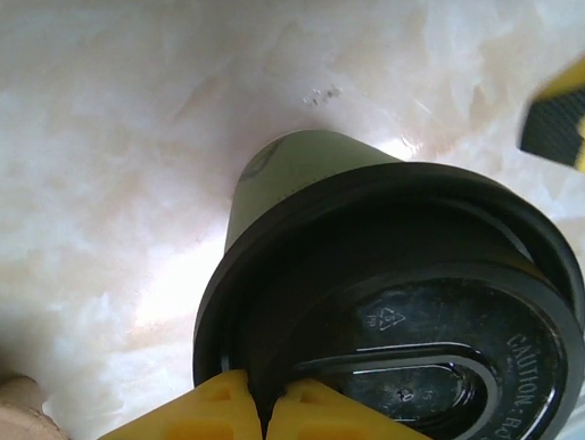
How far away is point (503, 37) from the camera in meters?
0.199

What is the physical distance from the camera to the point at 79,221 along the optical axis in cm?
18.1

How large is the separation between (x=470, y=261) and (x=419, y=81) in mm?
139

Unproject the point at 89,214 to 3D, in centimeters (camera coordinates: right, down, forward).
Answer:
(-8.4, -0.2, 18.1)

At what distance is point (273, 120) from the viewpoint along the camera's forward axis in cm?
18.6

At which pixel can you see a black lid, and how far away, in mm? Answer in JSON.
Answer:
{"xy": [408, 333], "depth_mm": 86}

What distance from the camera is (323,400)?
0.078 m

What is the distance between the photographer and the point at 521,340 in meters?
0.090

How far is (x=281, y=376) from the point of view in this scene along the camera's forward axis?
7.9 centimetres

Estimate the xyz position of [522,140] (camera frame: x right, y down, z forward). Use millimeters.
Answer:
(59, -20, 118)

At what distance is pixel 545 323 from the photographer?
0.087 metres

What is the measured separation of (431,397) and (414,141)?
13.2 cm

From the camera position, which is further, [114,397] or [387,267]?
[114,397]

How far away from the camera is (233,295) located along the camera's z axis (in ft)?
0.287

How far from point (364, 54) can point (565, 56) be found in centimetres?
9.6

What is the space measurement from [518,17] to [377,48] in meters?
0.064

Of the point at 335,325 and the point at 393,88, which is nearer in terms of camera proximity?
the point at 335,325

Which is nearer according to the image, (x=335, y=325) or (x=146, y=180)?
(x=335, y=325)
